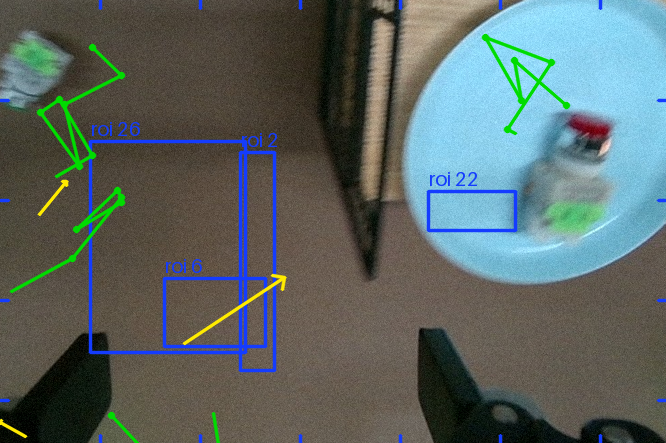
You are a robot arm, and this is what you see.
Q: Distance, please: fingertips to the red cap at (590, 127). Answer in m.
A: 0.228 meters.
